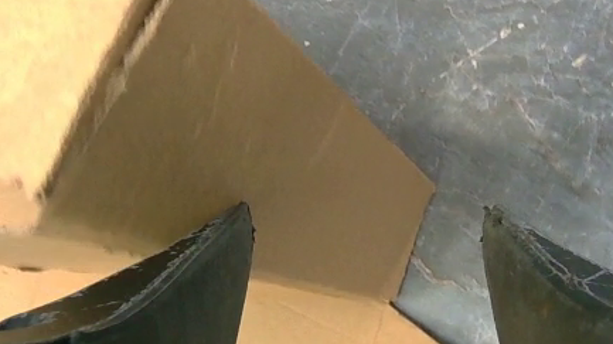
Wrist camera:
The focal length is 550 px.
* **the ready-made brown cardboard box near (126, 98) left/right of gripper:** left
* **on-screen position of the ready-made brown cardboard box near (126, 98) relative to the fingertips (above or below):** above
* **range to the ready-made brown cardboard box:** 4.1 inches
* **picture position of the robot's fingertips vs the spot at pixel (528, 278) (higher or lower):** higher
